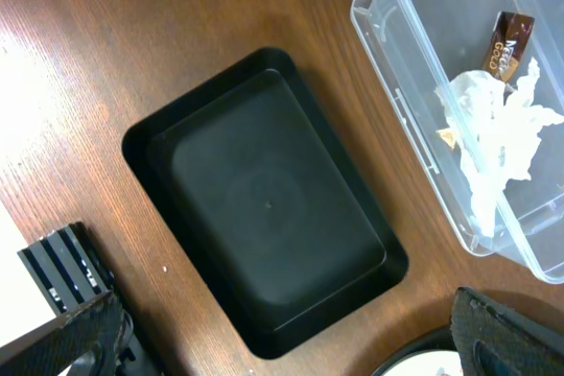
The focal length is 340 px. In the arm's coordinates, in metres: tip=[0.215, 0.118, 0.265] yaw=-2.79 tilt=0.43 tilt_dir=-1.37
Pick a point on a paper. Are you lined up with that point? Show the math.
Paper: pixel (506, 124)
Going straight down, the gripper lands at: (271, 211)
Gap right in the picture ≈ 0.234 m
Gap up in the picture ≈ 0.094 m
Picture right, in the arm's axes = (cos(yaw), sin(yaw)) = (cos(-2.79), sin(-2.79)) = (-0.939, -0.344)
Picture up, in the arm's axes = (-sin(yaw), cos(yaw)) = (0.344, -0.939)
Move = gap right · picture right + gap up · picture up = 0.234 · (-0.939, -0.344) + 0.094 · (0.344, -0.939) = (-0.187, -0.169) m
New position = tip + move = (0.215, 0.118) + (-0.187, -0.169) = (0.028, -0.051) m
Length of the move = √((-0.187)² + (-0.169)²) = 0.252 m
Lined up (within 0.02 m)? 0.252 ≥ 0.02, so no
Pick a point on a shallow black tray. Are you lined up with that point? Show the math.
Shallow black tray: pixel (237, 157)
Going straight down, the gripper lands at: (271, 211)
Gap right in the picture ≈ -0.038 m
Gap up in the picture ≈ 0.059 m
Picture right, in the arm's axes = (cos(yaw), sin(yaw)) = (cos(-2.79), sin(-2.79)) = (-0.939, -0.344)
Picture up, in the arm's axes = (-sin(yaw), cos(yaw)) = (0.344, -0.939)
Move = gap right · picture right + gap up · picture up = -0.038 · (-0.939, -0.344) + 0.059 · (0.344, -0.939) = (0.056, -0.042) m
New position = tip + move = (0.215, 0.118) + (0.056, -0.042) = (0.271, 0.076) m
Length of the move = √(0.056² + (-0.042)²) = 0.070 m
Lined up (within 0.02 m)? 0.070 ≥ 0.02, so no
